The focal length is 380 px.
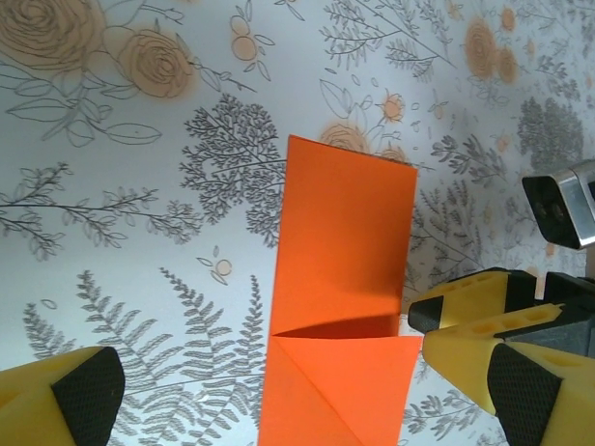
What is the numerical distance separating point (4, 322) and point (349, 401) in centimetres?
17.5

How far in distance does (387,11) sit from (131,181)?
0.186 meters

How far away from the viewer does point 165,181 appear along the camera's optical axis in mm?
156

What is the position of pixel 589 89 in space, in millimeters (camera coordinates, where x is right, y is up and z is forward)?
(335, 153, 428)

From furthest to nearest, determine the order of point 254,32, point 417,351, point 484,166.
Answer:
point 484,166, point 417,351, point 254,32

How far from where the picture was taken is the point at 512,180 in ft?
1.075

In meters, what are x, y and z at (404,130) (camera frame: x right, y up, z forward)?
(0.069, 0.059, 0.242)

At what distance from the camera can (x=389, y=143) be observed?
235mm

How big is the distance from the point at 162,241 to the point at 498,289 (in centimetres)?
19.5

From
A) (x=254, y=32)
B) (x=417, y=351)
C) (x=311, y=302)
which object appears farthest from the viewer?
(x=417, y=351)

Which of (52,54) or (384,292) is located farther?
(384,292)

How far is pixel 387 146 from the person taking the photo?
23.4 centimetres

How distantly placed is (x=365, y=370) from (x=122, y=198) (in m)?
0.168

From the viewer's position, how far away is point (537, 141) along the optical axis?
1.164ft

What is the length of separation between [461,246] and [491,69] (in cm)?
14.8

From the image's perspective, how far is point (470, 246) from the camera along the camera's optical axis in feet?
0.959

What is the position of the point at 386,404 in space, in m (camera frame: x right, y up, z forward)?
(0.057, -0.117, 0.239)

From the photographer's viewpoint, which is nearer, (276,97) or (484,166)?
(276,97)

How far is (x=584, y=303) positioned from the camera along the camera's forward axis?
0.172 m

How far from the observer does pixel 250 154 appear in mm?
179

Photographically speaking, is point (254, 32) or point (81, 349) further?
point (254, 32)

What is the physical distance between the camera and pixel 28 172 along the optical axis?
129 millimetres

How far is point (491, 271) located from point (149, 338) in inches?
8.06
